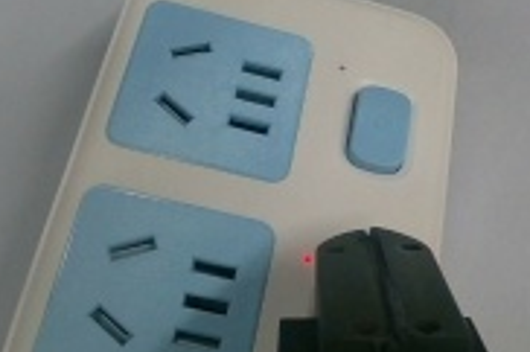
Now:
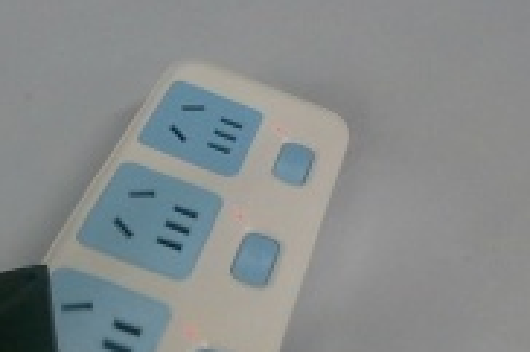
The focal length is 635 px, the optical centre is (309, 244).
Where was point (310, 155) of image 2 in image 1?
[402, 109]
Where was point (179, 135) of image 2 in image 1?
[176, 111]
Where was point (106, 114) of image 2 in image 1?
[48, 61]
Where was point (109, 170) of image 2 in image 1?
[65, 209]
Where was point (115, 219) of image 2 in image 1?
[94, 309]
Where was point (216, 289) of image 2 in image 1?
out of view
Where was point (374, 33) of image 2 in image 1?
out of view
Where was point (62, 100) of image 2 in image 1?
out of view
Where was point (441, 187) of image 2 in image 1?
out of view
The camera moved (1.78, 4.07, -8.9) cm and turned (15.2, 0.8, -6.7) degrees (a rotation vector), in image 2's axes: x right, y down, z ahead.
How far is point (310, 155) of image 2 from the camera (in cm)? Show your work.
Same point in image 1: (402, 109)
Lens distortion: small
Without the rotation = (402, 109) rotated by (-15.2, -0.8, 6.7) degrees = (396, 290)
Shift in y = 290 - 155 = 135 px
Pixels from centre = 290 - 244 = 46 px
Depth = (focal length · move down - pixels from centre · move ahead) / shift = (635 · 4.07 - 46 · (-8.9)) / 135 = (2584.45 - (-409.4)) / 135 = 2993.85 / 135 = 22.2 cm
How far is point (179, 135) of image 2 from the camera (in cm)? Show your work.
Same point in image 1: (176, 111)
Lens distortion: small
Without the rotation = (176, 111) rotated by (-15.2, -0.8, 6.7) degrees = (176, 266)
Shift in y = 266 - 135 = 131 px
Pixels from centre = 266 - 244 = 22 px
Depth = (focal length · move down - pixels from centre · move ahead) / shift = (635 · 4.07 - 22 · (-8.9)) / 131 = (2584.45 - (-195.8)) / 131 = 2780.25 / 131 = 21.2 cm
